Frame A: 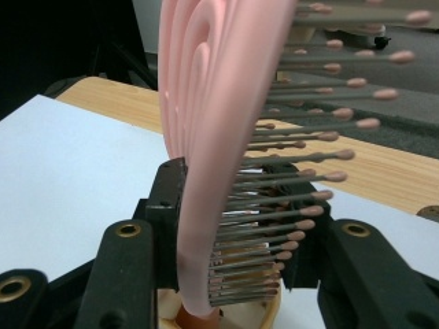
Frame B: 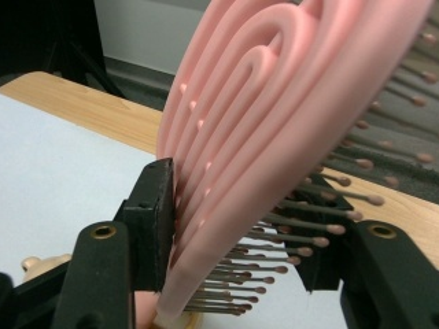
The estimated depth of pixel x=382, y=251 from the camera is 6.7 centimeters.
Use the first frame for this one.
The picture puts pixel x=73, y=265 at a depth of 25.3 centimeters.
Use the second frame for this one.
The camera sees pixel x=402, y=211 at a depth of 32.0 centimeters.
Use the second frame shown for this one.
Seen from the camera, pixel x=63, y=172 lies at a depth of 30.0 centimeters.
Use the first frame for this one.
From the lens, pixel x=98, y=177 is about 32.2 centimeters away.
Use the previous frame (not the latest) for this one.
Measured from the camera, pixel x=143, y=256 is 6.3 centimeters away.
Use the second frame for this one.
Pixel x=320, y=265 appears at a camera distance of 8.3 centimeters.
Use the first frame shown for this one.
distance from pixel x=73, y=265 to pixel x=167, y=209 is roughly 22.4 centimeters
